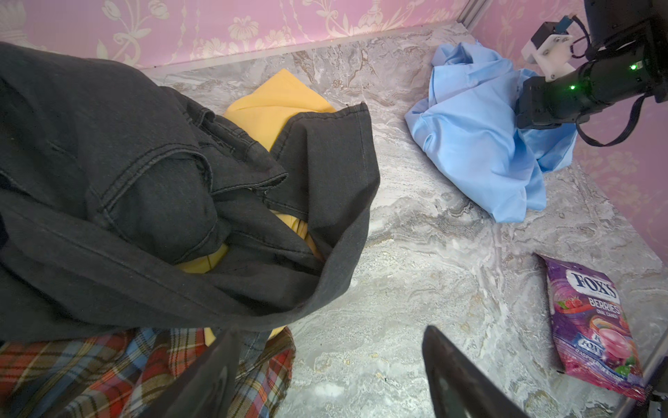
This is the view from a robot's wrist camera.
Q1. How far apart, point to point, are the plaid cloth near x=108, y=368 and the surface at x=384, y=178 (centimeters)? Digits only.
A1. 36.2

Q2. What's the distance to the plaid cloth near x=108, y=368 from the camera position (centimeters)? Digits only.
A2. 17.4

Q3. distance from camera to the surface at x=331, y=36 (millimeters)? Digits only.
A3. 498

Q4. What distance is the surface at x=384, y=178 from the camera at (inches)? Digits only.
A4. 15.1

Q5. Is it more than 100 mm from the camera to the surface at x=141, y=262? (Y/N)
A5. Y

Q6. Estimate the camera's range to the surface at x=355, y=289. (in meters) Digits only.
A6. 0.309

